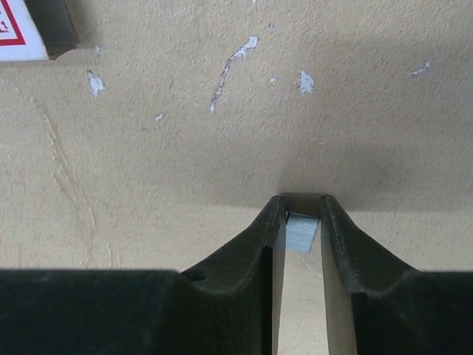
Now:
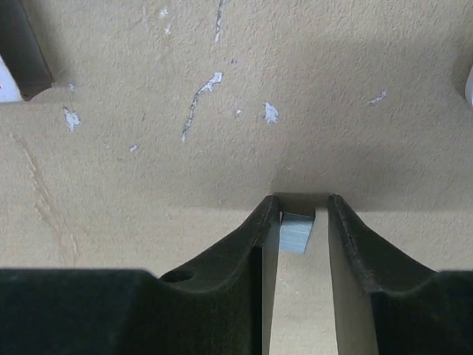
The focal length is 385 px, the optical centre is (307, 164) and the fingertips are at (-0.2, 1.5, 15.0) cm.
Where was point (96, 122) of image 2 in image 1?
[121, 87]
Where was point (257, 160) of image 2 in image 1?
[288, 133]
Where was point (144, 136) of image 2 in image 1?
[171, 104]
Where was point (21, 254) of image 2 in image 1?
[38, 227]
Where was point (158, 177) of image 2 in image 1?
[183, 148]
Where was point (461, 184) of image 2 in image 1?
out of view
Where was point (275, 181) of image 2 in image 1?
[305, 156]
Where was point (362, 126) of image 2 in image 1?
[401, 100]
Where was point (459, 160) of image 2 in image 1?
out of view
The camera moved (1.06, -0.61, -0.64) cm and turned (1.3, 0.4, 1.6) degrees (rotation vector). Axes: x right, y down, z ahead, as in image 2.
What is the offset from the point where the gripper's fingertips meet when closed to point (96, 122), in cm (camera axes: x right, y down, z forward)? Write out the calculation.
In image 1: (121, 87)
Lens distortion: small
Without the rotation = (121, 87) rotated by (-1.3, -0.4, -1.6) degrees = (116, 101)
Shift in y = 101 − 122 = -21 px
Pixels from centre = 101 − 164 = -63 px
Depth = (focal length × move down − pixels from centre × move ahead) ÷ shift = (385 × (-0.61) − (-63) × (-0.64)) ÷ (-21) = (-234.85 − 40.32) ÷ (-21) = -275.17 ÷ (-21) = 13.1 cm
Right of the camera = (x − centre x) × depth ÷ focal length = (96 − 307) × 13.1 ÷ 385 = -7.2 cm
Down from the camera = (y − centre y) × depth ÷ focal length = (122 − 164) × 13.1 ÷ 385 = -1.4 cm
From the fingertips = (right, down, depth) − fingertips = (-7.2, -1.4, 13.1) − (-0.2, 1.5, 15.0) = (-7.0, -2.9, -1.9) cm
Between the fingers? no
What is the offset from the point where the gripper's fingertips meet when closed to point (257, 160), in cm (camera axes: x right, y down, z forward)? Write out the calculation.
In image 1: (288, 133)
Lens distortion: small
Without the rotation = (288, 133) rotated by (-1.3, -0.4, -1.6) degrees = (285, 142)
Shift in x = 285 − 257 = 28 px
Pixels from centre = 285 − 307 = -22 px
Depth = (focal length × move right − pixels from centre × move ahead) ÷ shift = (385 × 1.06 − (-22) × (-0.64)) ÷ 28 = (408.1 − 14.08) ÷ 28 = 394.02 ÷ 28 = 14.1 cm
Right of the camera = (x − centre x) × depth ÷ focal length = (257 − 307) × 14.1 ÷ 385 = -1.8 cm
Down from the camera = (y − centre y) × depth ÷ focal length = (160 − 164) × 14.1 ÷ 385 = -0.1 cm
From the fingertips = (right, down, depth) − fingertips = (-1.8, -0.1, 14.1) − (-0.2, 1.5, 15.0) = (-1.6, -1.6, -0.9) cm
Between the fingers? maybe
